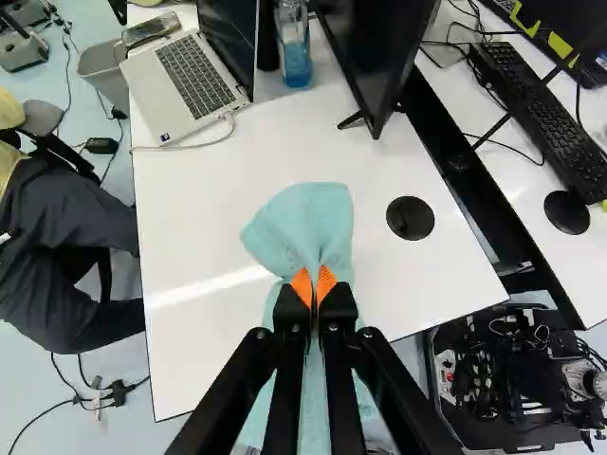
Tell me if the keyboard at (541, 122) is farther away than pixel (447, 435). Yes
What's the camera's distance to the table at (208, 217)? I'd estimate 43.5cm.
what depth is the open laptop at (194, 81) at I'd estimate 53.1cm.
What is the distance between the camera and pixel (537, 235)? Close to 40.7cm.
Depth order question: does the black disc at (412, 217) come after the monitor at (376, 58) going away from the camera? Yes
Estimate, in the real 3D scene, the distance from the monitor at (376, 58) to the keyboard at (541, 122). It comes to 38.1cm.
